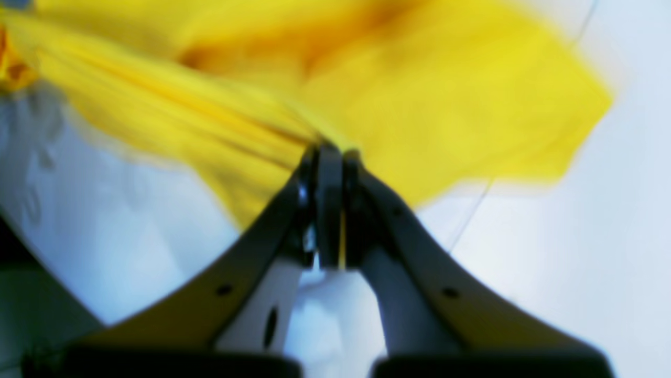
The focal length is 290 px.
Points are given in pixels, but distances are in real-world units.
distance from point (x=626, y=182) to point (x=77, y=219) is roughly 463 millimeters
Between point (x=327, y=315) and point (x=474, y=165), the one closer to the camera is point (x=474, y=165).
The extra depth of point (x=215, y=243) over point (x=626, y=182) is 83 millimeters.
